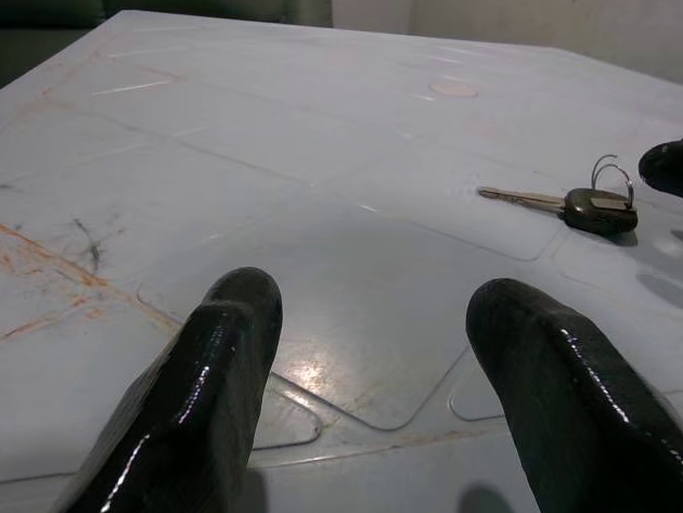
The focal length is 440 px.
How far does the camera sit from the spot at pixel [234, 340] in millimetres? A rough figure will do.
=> It's 70 mm away.
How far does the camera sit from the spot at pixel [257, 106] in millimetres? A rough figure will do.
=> Maybe 342 mm.
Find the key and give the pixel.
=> [584, 206]
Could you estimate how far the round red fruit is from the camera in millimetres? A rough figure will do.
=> No round red fruit in view, so I can't say.
